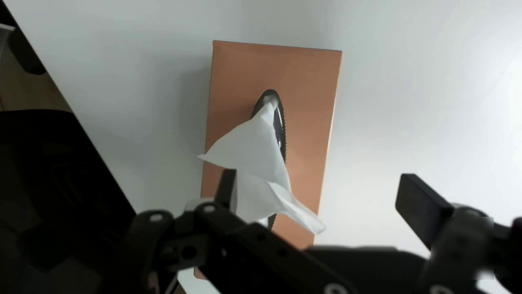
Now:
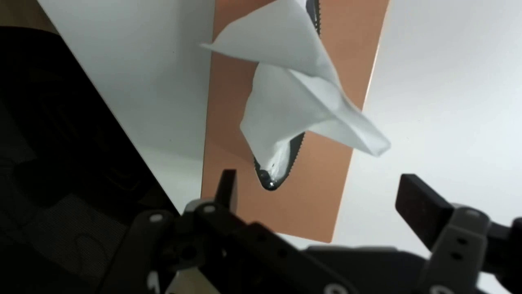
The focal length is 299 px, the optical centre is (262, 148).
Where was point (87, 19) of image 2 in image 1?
[103, 109]
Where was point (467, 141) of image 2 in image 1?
hidden
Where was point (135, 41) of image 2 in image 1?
[142, 125]
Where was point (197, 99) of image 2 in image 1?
[193, 171]
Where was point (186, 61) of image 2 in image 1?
[184, 141]
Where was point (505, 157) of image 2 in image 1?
hidden
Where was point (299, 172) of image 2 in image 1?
hidden
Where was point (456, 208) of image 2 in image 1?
on the gripper
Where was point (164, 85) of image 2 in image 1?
[165, 160]
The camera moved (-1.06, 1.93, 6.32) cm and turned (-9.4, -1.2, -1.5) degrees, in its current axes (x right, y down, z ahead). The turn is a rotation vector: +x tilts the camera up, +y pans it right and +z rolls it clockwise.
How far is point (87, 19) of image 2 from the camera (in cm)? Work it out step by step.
Match in image 1: (103, 109)
Lens distortion: small
With the camera's turn undone = (103, 109) rotated by (9.4, 1.2, 1.5) degrees = (107, 54)
Disparity in y = 54 - 19 = 35 px
Pixels from centre = 54 - 148 = -94 px
Depth = (focal length * move down - pixels from centre * move ahead) / disparity = (299 * 1.93 - (-94) * 6.32) / 35 = (577.07 - (-594.08)) / 35 = 1171.15 / 35 = 33.5 cm
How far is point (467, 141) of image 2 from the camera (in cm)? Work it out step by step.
Match in image 1: hidden, so can't triangulate
Estimated depth: about 31.7 cm
